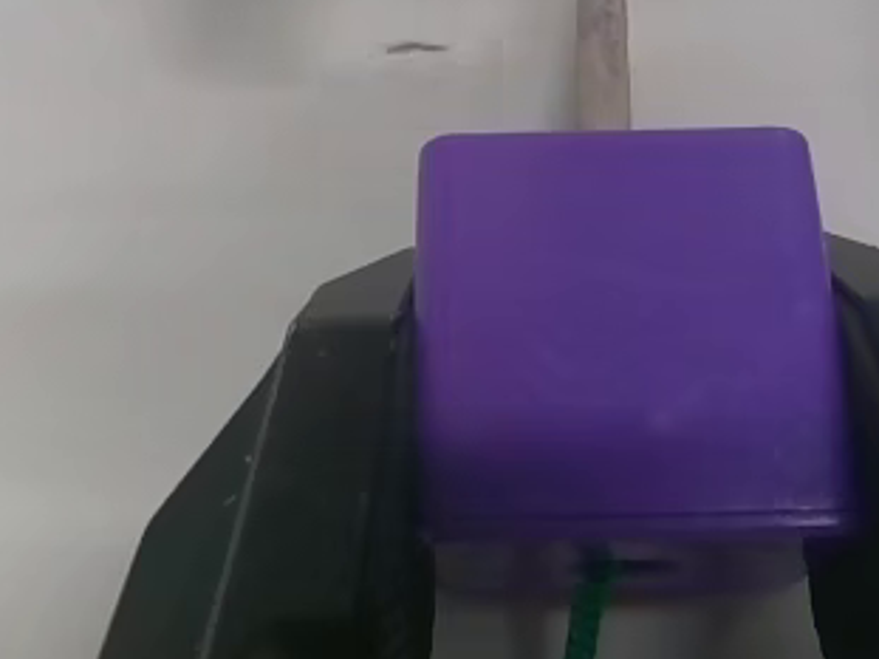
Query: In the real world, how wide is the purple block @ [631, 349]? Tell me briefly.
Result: I'd say 2.8 centimetres.
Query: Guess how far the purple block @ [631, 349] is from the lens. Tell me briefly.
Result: Close to 7.4 centimetres.
